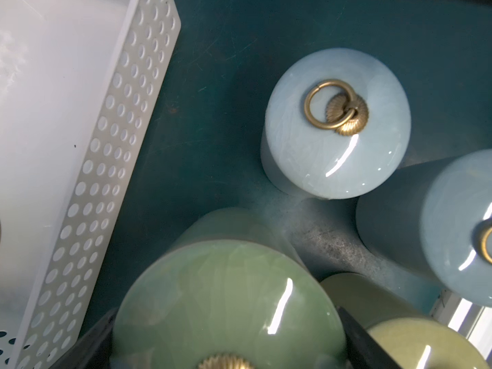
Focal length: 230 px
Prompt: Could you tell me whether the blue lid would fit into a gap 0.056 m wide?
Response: nope

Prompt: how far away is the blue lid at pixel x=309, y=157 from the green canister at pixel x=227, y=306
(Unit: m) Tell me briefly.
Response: About 0.086 m apart.

